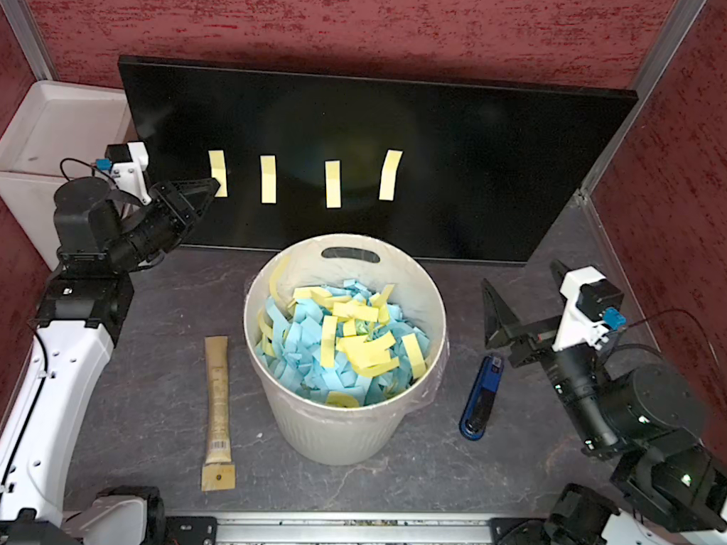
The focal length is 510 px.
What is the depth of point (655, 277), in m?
1.03
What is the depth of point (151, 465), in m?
0.83
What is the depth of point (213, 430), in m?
0.85
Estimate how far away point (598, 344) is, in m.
0.52
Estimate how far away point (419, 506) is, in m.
0.79
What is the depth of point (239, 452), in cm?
84.1
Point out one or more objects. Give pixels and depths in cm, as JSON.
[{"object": "beige plastic waste bin", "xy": [325, 433], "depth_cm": 68.7}, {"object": "pile of discarded notes", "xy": [345, 343], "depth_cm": 70.2}, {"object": "white plastic drawer unit", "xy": [57, 136], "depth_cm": 98.8}, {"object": "black flat monitor", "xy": [446, 164], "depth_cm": 123.6}]
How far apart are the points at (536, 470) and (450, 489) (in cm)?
14.7
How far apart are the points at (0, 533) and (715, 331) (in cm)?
103.4
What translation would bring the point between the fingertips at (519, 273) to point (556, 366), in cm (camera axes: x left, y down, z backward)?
-1.0, 9.2, 7.7
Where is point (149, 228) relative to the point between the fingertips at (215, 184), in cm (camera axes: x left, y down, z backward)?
6.0, 6.1, 9.7
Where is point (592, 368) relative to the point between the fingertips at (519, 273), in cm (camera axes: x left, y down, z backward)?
-4.1, 9.1, 9.0
